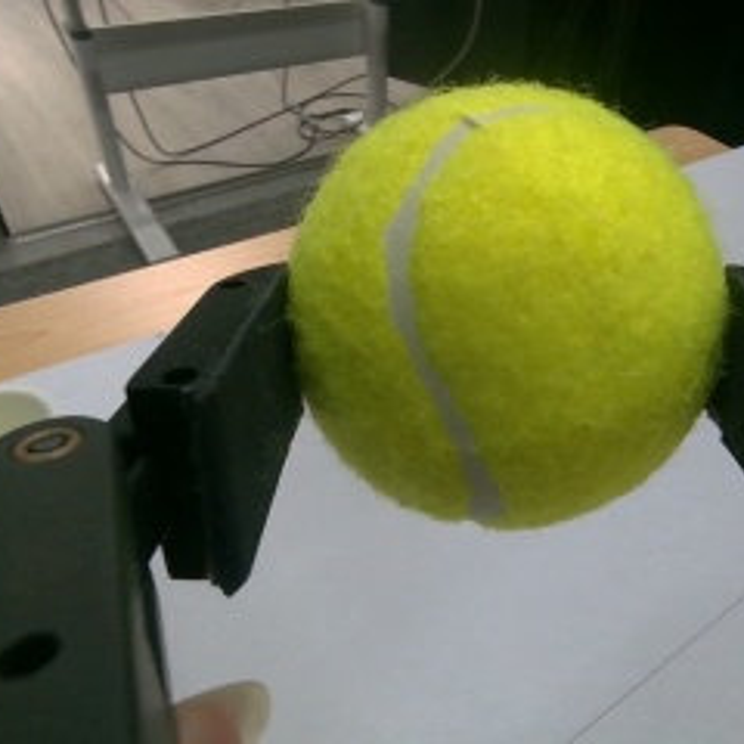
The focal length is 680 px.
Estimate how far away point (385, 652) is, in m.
0.262
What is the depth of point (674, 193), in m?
0.080
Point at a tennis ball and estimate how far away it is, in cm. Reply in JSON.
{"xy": [509, 280], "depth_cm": 7.0}
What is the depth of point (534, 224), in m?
0.070
